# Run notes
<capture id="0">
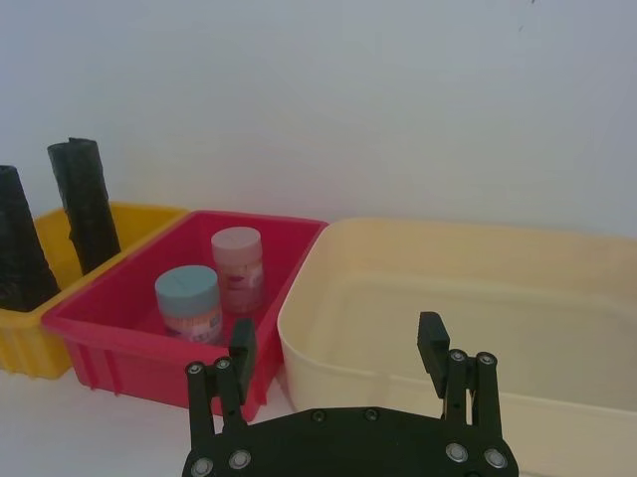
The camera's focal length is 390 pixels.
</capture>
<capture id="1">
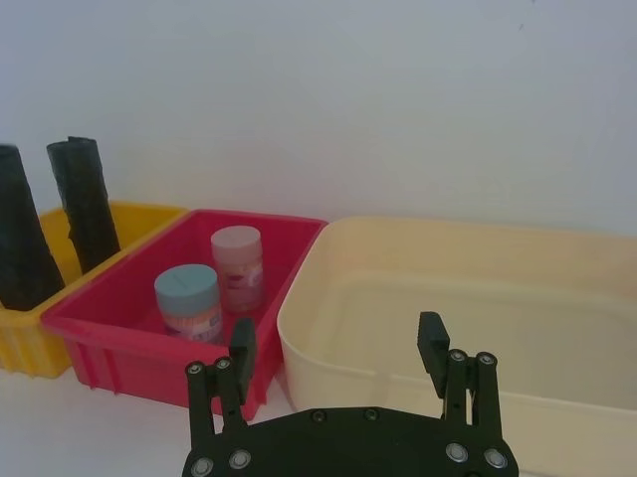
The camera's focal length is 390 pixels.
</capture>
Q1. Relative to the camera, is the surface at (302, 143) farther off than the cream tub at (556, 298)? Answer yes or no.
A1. yes

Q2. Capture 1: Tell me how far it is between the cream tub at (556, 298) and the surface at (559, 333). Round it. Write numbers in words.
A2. six centimetres

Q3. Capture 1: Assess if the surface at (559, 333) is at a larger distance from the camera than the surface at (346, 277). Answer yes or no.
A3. no

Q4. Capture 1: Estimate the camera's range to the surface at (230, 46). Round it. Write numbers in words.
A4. forty-seven centimetres

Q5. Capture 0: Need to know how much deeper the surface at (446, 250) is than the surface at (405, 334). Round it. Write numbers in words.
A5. six centimetres

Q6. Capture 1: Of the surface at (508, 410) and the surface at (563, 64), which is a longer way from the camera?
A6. the surface at (563, 64)

